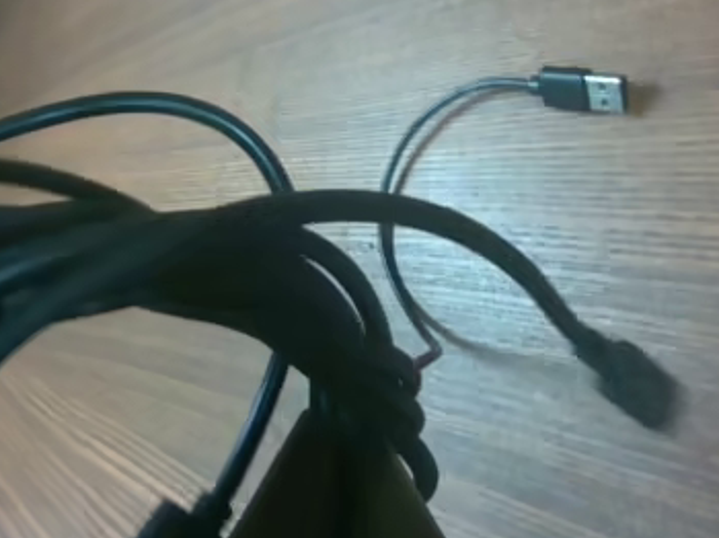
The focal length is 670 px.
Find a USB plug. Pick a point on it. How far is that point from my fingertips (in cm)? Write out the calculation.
Where the fingertips would meet: pixel (339, 442), depth ≈ 9.5 cm
USB plug: pixel (578, 89), depth ≈ 22.4 cm
Ahead = object depth - fingertip depth = 22.4 - 9.5 = 12.9 cm
Right of the fingertips ≈ 8.0 cm
Down from the fingertips ≈ -7.1 cm
Total distance = √(ahead² + right² + down²) = √(12.9² + 8.0² + (-7.1)²) = 16.8 cm
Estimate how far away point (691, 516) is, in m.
0.177
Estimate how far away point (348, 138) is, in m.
0.304
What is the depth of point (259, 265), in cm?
9.5
